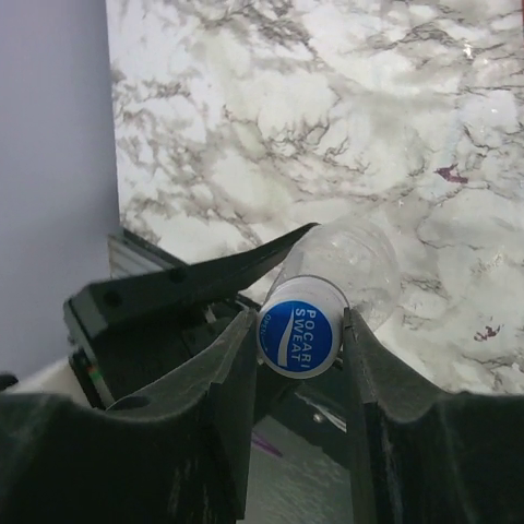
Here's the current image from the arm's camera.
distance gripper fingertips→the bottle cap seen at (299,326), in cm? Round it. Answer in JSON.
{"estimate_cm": 1}
